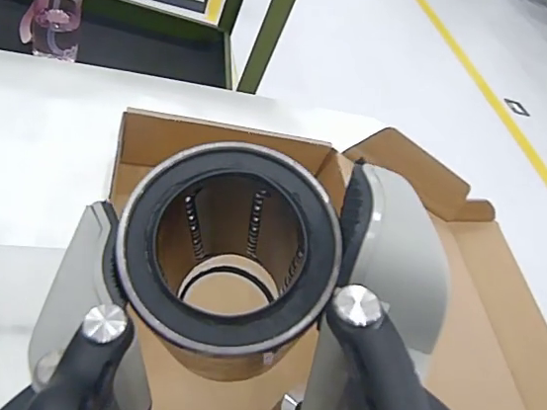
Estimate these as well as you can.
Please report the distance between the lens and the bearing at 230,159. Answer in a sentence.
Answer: The distance between the lens and the bearing at 230,159 is 114 mm.
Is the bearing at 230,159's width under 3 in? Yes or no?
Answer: yes
